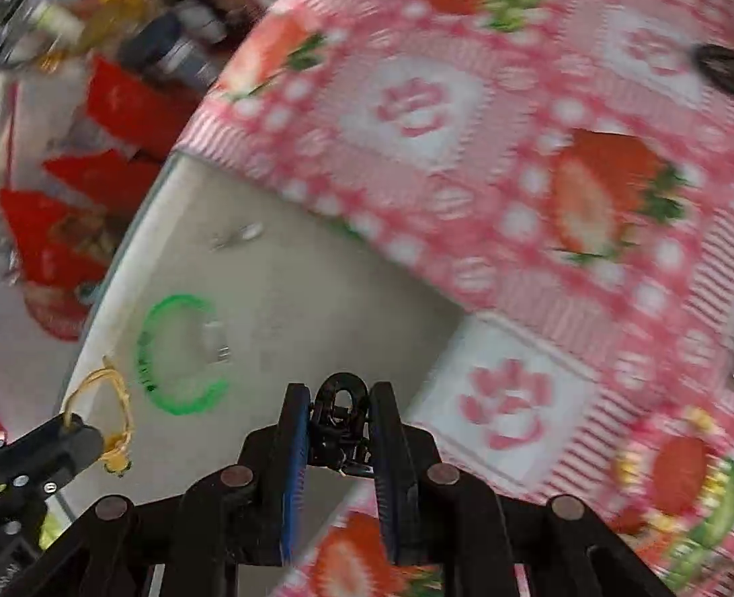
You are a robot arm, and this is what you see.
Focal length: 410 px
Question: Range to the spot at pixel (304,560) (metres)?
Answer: approximately 0.212 m

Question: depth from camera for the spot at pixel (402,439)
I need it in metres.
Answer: approximately 0.090 m

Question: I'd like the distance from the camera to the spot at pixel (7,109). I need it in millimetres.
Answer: approximately 475 mm

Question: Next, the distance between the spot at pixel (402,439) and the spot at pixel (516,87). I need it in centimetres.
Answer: approximately 21.7 cm

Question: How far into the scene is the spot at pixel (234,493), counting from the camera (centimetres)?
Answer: approximately 6.7 cm

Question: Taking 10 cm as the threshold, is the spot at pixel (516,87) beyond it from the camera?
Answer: yes

